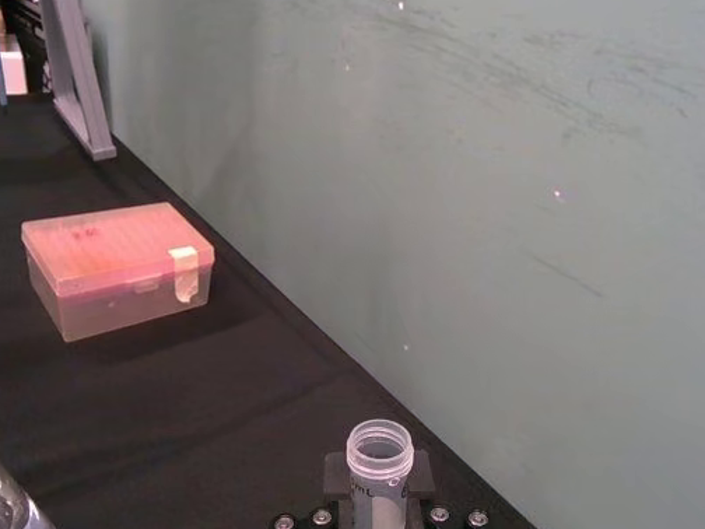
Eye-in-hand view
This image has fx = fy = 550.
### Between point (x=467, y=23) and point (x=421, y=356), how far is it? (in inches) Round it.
19 inches.

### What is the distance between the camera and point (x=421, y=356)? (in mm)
890 millimeters.

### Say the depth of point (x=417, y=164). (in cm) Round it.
80 centimeters.

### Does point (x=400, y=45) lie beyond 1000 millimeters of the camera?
Nope.

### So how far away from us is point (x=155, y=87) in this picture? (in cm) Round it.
133 centimeters.

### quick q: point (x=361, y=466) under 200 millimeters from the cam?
Yep.

